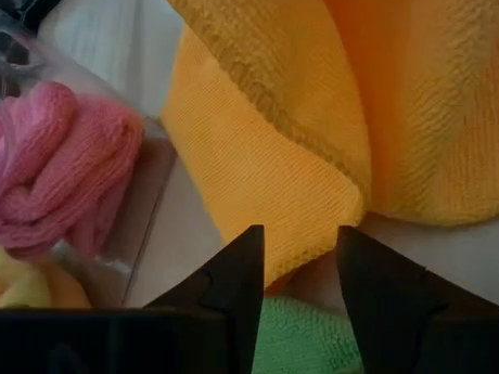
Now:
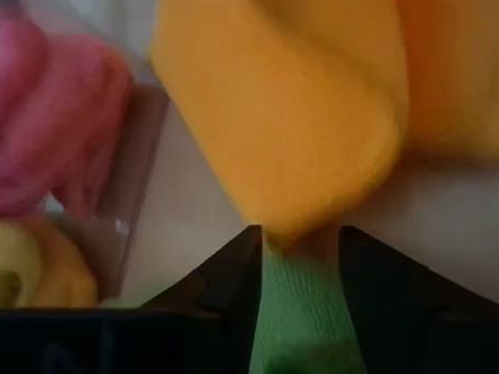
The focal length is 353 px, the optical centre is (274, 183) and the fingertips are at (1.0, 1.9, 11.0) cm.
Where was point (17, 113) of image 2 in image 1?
[49, 162]
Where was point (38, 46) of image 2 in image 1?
[70, 104]
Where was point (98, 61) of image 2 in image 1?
[118, 120]
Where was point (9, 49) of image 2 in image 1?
[46, 105]
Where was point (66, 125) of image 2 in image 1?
[88, 174]
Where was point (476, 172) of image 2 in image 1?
[426, 231]
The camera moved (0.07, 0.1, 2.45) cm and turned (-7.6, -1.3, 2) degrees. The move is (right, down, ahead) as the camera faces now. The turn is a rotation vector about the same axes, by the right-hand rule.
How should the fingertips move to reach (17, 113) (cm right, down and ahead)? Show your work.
Match in image 1: (49, 162)
Lens distortion: small
Without the rotation = (49, 162) rotated by (7.6, 1.3, -2) degrees = (55, 123)
Disparity in x = 55 - 17 = 38 px
Pixels from centre = 55 - 274 = -219 px
Depth = (focal length * move right - pixels from centre * move ahead) / disparity = (353 * 0.07 - (-219) * 2.45) / 38 = (24.71 - (-536.55)) / 38 = 561.26 / 38 = 14.8 cm
Right of the camera = (x - centre x) * depth / focal length = (17 - 274) * 14.8 / 353 = -10.8 cm
Down from the camera = (y - centre y) * depth / focal length = (113 - 183) * 14.8 / 353 = -2.9 cm
From the fingertips = (right, down, depth) - fingertips = (-10.8, -2.9, 14.8) - (1.0, 1.9, 11.0) = (-11.8, -4.8, 3.8) cm
Between the fingers? no
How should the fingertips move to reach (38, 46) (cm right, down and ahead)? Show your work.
Match in image 1: (70, 104)
Lens distortion: small
Without the rotation = (70, 104) rotated by (7.6, 1.3, -2) degrees = (70, 62)
Disparity in x = 70 - 38 = 32 px
Pixels from centre = 70 - 274 = -204 px
Depth = (focal length * move right - pixels from centre * move ahead) / disparity = (353 * 0.07 - (-204) * 2.45) / 32 = (24.71 - (-499.8)) / 32 = 524.51 / 32 = 16.4 cm
Right of the camera ≈ -11.1 cm
Down from the camera ≈ -6.5 cm
From the fingertips = (right, down, depth) - fingertips = (-11.1, -6.5, 16.4) - (1.0, 1.9, 11.0) = (-12.1, -8.4, 5.4) cm
Between the fingers? no
